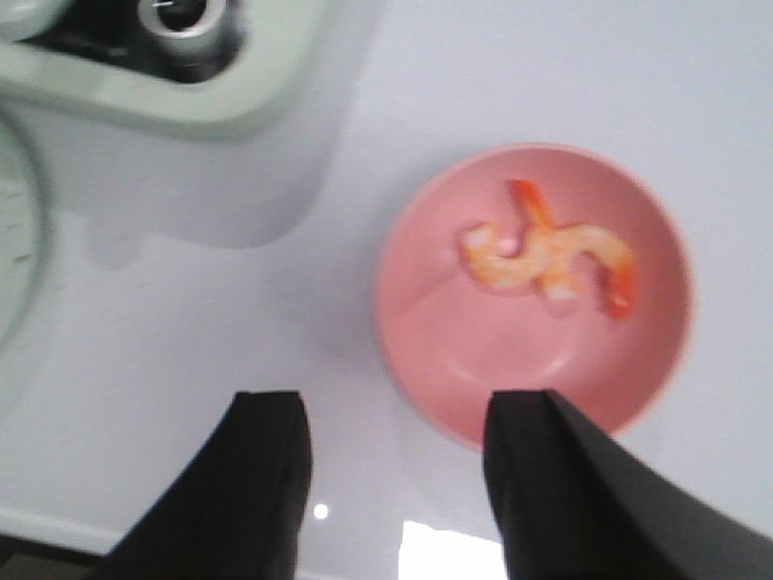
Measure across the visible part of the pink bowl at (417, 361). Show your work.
Actual size: about 13.7 cm
Edge pixels: (375, 308), (690, 277)
Size in the image = sqrt((690 - 375)^2 + (308 - 277)^2) = 317 px
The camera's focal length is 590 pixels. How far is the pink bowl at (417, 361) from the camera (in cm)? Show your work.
Depth = focal length * actual size / size in the image = 590 * 13.7 / 317 = 25.5 cm
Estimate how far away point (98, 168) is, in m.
0.319
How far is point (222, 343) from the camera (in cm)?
30.5
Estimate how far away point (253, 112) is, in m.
0.269
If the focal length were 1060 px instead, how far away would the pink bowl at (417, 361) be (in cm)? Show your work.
Depth = focal length * actual size / size in the image = 1060 * 13.7 / 317 = 45.8 cm
